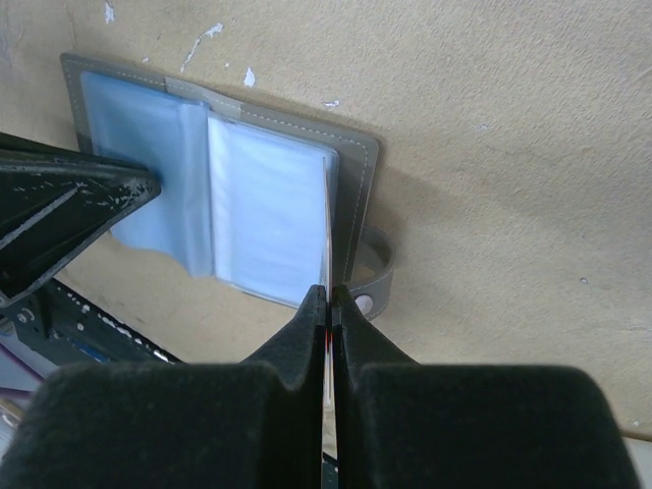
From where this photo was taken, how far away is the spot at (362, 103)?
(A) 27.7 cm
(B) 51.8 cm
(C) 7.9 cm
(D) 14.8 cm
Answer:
D
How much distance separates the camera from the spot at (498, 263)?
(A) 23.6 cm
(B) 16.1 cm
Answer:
B
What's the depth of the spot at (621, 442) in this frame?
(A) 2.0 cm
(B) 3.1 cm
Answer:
B
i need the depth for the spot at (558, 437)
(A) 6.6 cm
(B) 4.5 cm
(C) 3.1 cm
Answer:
C
